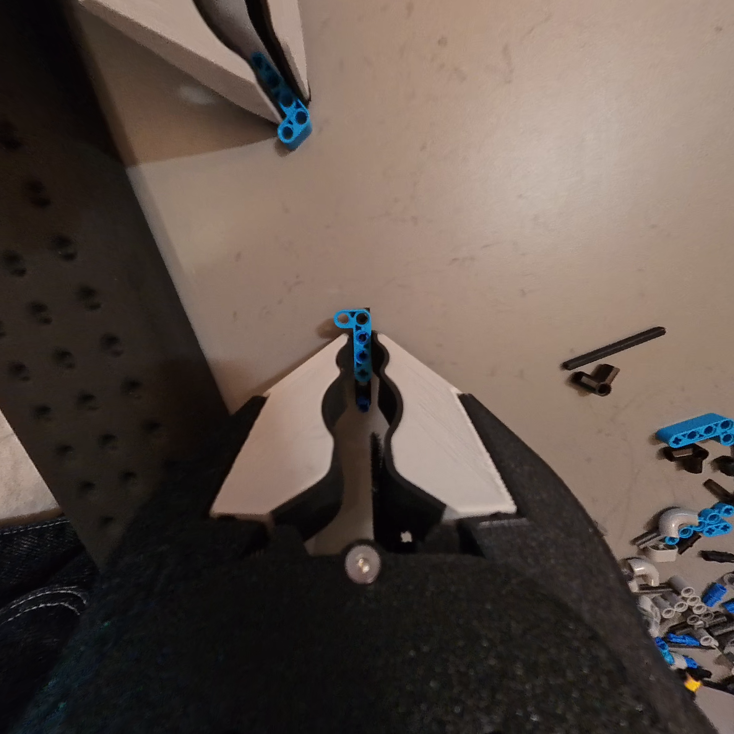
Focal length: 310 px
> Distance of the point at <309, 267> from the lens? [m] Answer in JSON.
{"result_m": 0.15}
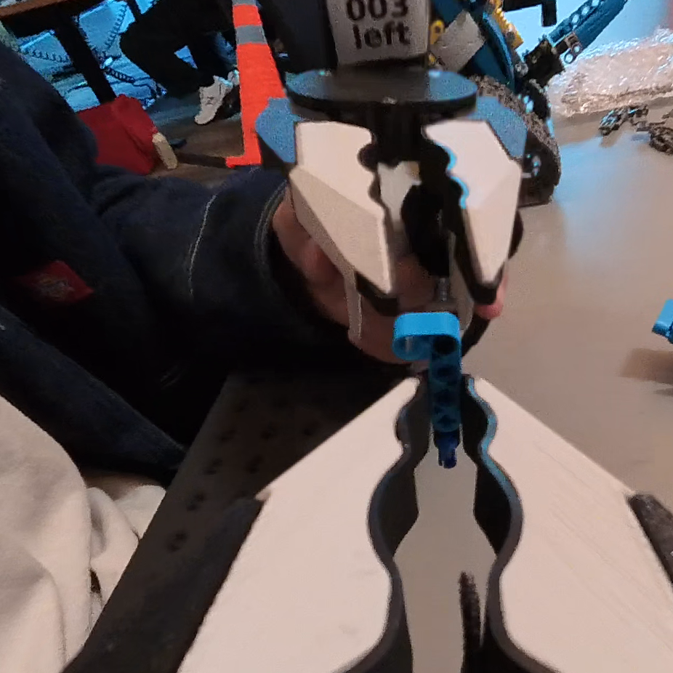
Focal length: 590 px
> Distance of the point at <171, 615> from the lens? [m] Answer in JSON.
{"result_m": 0.08}
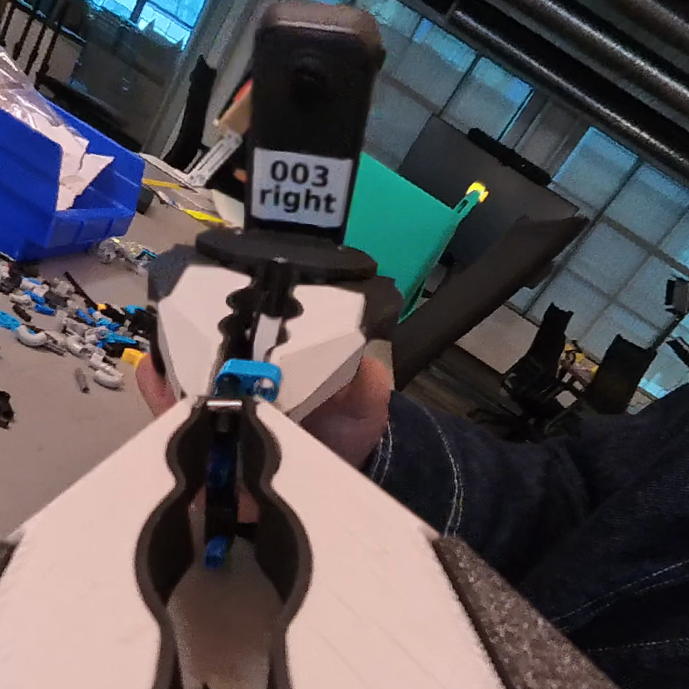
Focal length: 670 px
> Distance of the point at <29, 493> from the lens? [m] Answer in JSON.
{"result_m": 0.28}
